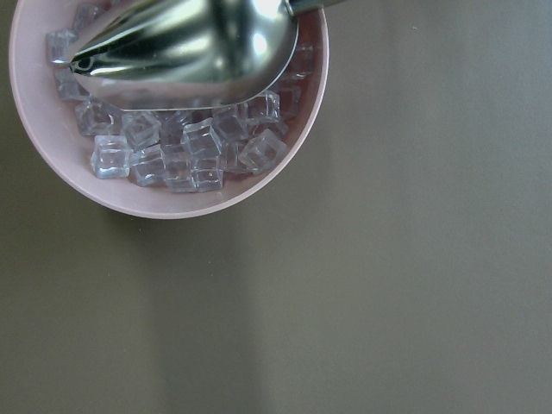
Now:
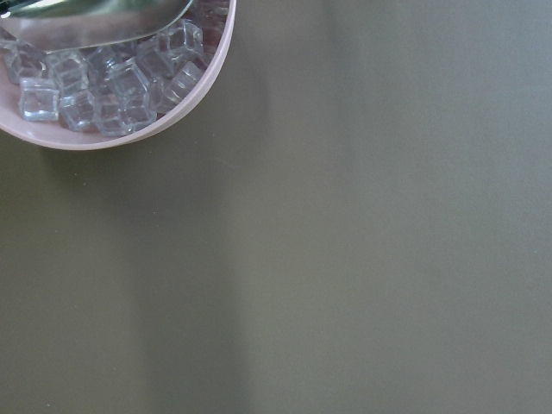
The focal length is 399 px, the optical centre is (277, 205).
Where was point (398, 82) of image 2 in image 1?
[460, 147]
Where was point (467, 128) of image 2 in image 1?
[527, 197]
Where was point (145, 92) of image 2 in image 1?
[218, 154]
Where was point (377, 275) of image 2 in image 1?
[428, 337]
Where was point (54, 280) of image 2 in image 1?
[104, 323]
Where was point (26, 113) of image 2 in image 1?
[98, 170]
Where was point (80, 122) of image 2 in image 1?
[148, 176]
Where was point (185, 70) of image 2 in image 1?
[261, 136]
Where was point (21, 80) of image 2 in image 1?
[97, 138]
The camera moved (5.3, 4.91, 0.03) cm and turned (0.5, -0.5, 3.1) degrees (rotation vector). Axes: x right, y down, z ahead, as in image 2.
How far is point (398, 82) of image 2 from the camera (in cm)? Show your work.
In image 1: (460, 147)
Lens distortion: small
With the camera's turn undone = (460, 147) rotated by (-0.5, 0.5, -3.1) degrees = (461, 140)
Disparity in x = 461 - 398 = 63 px
Pixels from centre = 461 - 277 = 184 px
Depth = (focal length · move right - pixels from centre · move ahead) / disparity = (399 · 5.3 - 184 · 0.03) / 63 = (2114.7 - 5.52) / 63 = 2109.18 / 63 = 33.5 cm
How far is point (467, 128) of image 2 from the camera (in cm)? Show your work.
In image 1: (527, 197)
Lens distortion: small
With the camera's turn undone = (527, 197) rotated by (-0.5, 0.5, -3.1) degrees = (531, 187)
Disparity in x = 531 - 467 = 64 px
Pixels from centre = 531 - 277 = 254 px
Depth = (focal length · move right - pixels from centre · move ahead) / disparity = (399 · 5.3 - 254 · 0.03) / 64 = (2114.7 - 7.62) / 64 = 2107.08 / 64 = 32.9 cm
